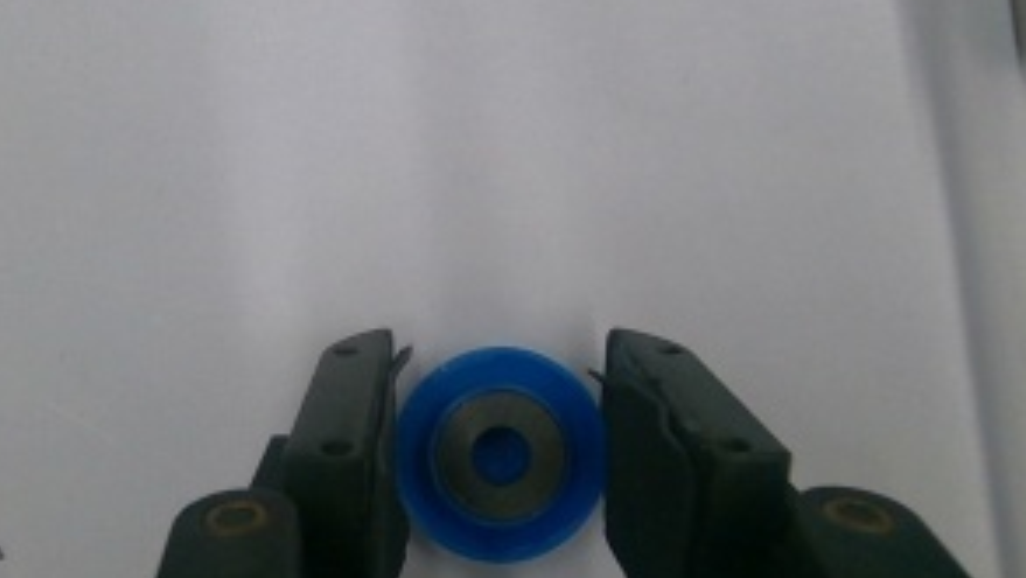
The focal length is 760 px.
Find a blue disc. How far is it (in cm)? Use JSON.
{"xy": [498, 418], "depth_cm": 10.2}
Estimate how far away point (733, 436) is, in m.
0.068
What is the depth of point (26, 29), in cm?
11.4
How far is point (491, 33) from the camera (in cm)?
11.3
